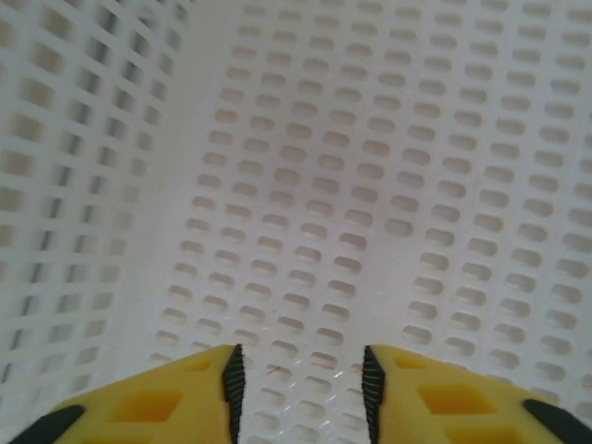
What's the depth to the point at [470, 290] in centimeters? 14 cm
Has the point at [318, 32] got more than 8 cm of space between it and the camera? yes
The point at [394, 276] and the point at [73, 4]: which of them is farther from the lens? the point at [394, 276]
